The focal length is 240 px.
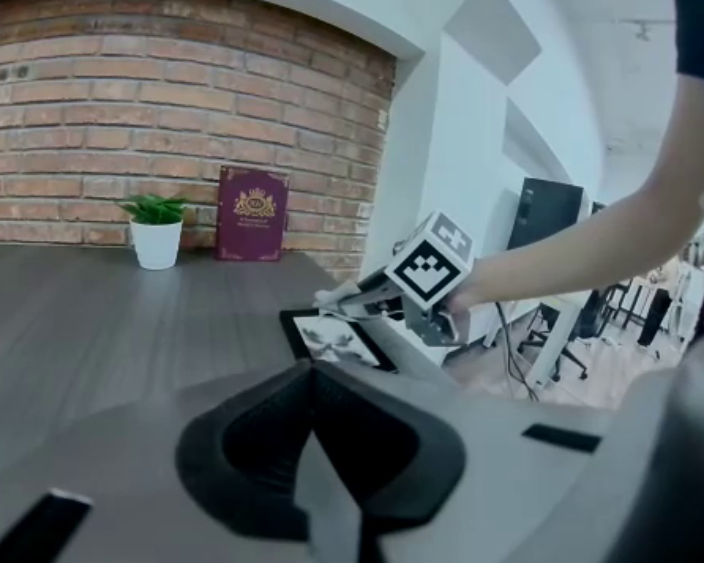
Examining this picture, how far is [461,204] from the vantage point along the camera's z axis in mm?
732

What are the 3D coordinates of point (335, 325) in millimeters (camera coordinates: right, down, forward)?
(-24, 67, 362)

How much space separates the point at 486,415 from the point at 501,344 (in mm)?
2040

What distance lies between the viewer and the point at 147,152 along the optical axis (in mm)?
370

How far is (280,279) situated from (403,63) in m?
0.773

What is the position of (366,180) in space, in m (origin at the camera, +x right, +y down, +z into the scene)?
(0.057, -0.327, 0.735)

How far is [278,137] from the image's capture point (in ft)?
1.737

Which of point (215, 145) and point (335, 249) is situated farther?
point (335, 249)

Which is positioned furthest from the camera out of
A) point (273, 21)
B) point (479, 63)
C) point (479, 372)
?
point (479, 372)

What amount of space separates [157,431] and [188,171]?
21.67 inches

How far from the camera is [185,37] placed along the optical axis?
0.941 ft

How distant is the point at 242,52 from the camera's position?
1.242 feet

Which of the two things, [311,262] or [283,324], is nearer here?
[283,324]

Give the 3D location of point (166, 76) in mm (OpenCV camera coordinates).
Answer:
(-414, -470, 314)

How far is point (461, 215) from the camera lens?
751 mm

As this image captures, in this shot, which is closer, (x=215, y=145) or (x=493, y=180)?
(x=215, y=145)

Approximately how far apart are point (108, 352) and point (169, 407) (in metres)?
0.113

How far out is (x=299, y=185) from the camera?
0.620 meters

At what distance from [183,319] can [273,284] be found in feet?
0.651

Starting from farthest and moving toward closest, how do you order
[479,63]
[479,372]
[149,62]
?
1. [479,372]
2. [479,63]
3. [149,62]

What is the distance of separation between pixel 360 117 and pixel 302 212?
35.2cm

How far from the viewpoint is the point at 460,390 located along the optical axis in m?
0.297

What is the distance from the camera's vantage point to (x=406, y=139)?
0.642 metres
